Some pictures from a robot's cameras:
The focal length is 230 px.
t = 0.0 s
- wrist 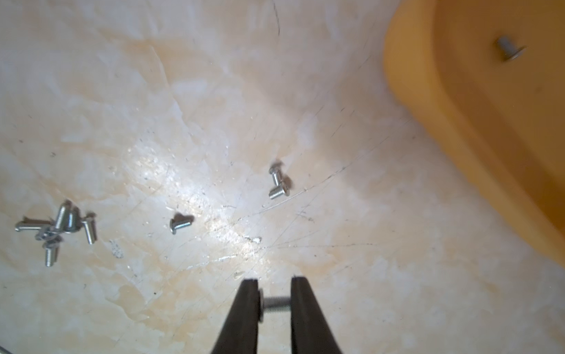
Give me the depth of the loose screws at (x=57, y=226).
Roughly 7.1 in.
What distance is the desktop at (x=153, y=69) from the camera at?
Roughly 6.1 in.
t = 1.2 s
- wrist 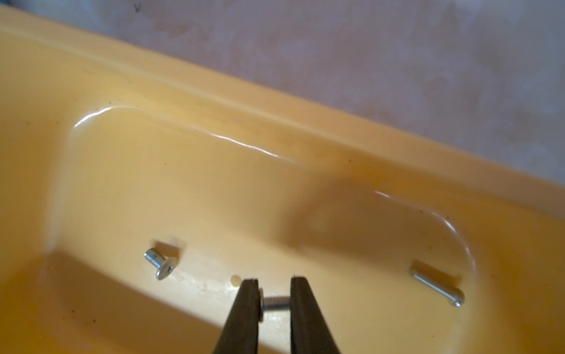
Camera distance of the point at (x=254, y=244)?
Roughly 4.9 in.
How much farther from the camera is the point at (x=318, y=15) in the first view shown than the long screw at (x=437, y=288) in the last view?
1.4 in.
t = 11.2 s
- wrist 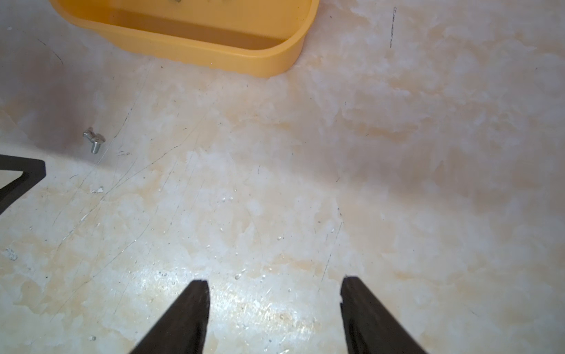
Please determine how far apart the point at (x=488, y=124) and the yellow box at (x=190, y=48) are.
Roughly 11.7 in.
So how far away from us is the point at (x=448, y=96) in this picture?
Roughly 9.6 in.
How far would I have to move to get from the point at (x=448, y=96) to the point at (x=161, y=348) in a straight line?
Roughly 11.7 in.
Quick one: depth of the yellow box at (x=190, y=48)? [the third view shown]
Roughly 7.4 in.
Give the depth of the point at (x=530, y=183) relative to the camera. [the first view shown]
Roughly 7.4 in.
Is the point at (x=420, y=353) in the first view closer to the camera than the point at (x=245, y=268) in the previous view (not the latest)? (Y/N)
N.
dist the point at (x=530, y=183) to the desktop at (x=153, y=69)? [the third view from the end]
Roughly 11.5 in.
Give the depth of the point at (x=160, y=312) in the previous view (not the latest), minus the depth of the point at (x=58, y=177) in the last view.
-4.5 in.
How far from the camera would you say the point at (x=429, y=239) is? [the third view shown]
Roughly 9.4 in.
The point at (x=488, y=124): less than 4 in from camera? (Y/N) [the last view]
N.
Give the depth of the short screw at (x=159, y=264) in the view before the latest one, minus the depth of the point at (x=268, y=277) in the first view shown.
-3.1 in.
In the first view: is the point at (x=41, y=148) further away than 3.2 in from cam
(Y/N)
Y.
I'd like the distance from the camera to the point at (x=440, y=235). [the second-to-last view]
Roughly 4.5 in.
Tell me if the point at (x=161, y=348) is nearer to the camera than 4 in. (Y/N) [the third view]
Y.
